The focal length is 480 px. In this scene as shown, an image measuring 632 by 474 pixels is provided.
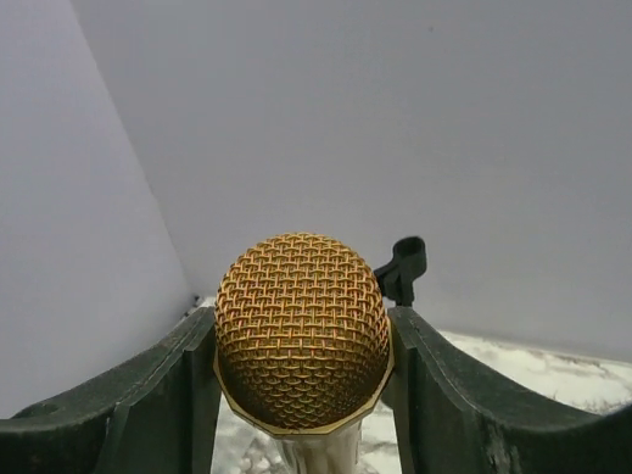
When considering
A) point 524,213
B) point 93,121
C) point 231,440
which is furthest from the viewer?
point 93,121

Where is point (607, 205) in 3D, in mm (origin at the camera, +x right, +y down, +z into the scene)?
(375, -41, 605)

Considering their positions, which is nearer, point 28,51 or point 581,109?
point 581,109

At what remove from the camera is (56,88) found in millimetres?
772

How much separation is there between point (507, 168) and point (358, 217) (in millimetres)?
244

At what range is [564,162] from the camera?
601 mm

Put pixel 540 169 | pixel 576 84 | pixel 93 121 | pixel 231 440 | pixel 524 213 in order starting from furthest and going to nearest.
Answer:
pixel 93 121, pixel 231 440, pixel 524 213, pixel 540 169, pixel 576 84

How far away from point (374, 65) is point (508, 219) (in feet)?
0.934

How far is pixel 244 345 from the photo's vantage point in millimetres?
119

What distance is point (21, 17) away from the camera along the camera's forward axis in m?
0.719

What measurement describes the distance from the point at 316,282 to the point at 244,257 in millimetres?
22

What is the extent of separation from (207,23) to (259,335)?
69.8 cm

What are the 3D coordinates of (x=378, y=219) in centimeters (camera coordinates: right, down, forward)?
(10.0, -2.7, 77.0)

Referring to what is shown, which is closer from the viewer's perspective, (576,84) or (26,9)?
(576,84)

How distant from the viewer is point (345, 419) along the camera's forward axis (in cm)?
12.0

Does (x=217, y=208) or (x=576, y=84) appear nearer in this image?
(x=576, y=84)

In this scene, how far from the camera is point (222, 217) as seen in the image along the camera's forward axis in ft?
3.010

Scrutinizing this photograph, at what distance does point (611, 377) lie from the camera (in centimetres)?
68.7

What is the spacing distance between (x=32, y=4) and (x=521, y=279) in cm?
84.5

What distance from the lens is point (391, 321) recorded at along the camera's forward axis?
0.132 meters

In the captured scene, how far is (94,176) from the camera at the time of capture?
0.839 m

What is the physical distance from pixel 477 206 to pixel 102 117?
650 millimetres

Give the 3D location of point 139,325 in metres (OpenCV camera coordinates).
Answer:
(-0.349, 0.176, 0.945)
